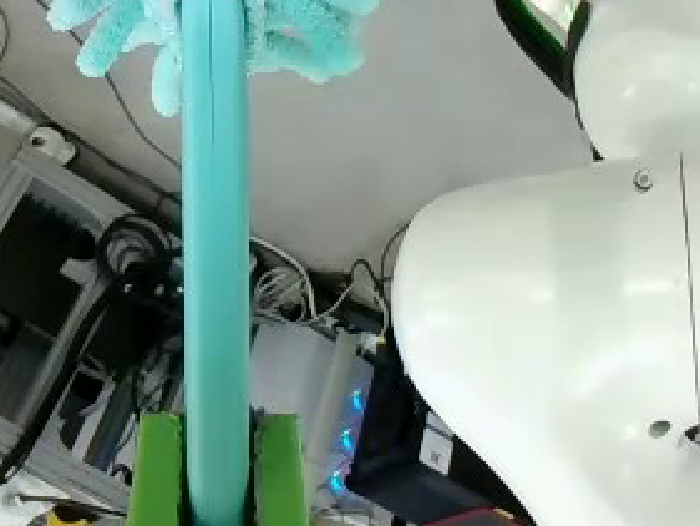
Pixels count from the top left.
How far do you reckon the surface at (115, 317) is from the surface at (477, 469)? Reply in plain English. The Euclidean distance from the surface at (115, 317) to the surface at (477, 469) measures 0.812 m.
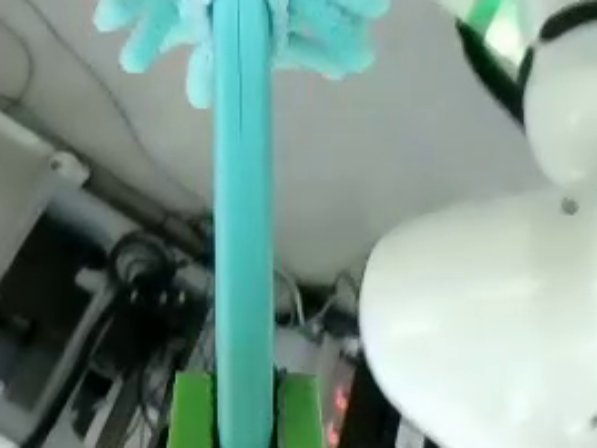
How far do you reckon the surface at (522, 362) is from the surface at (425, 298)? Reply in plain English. The Euclidean distance from the surface at (522, 362) to the surface at (425, 298) measures 0.051 m.
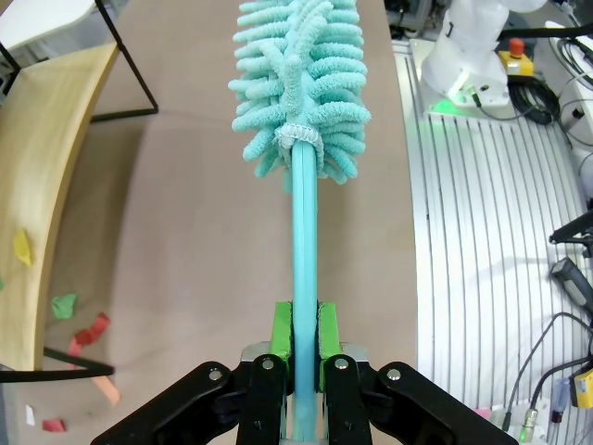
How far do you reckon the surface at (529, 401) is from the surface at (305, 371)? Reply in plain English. The Euclidean distance from the surface at (529, 401) to the surface at (305, 371) measures 0.595 m.
